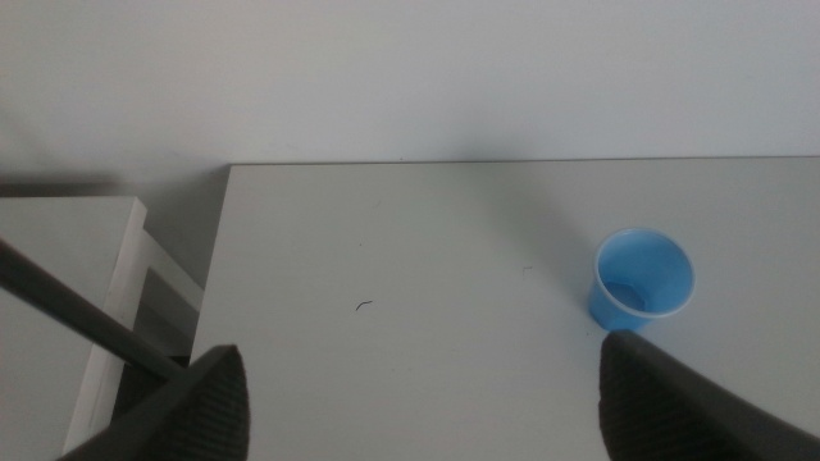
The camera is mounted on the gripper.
Prompt: How far ahead of your fingertips is the cup, counting only the way the gripper faces?
Response: 0.331 m.

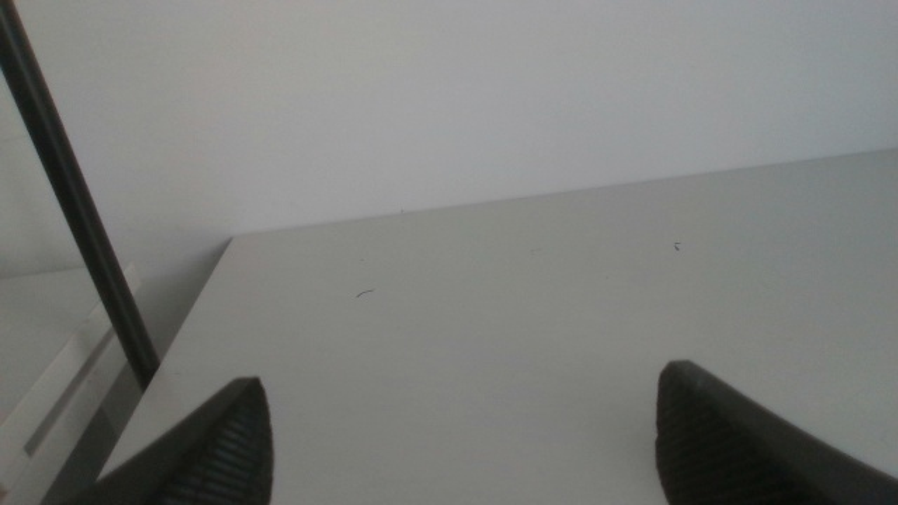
Prompt: How far ahead of your fingertips is the dark post, counting only the way the gripper faces?
Response: 0.287 m.

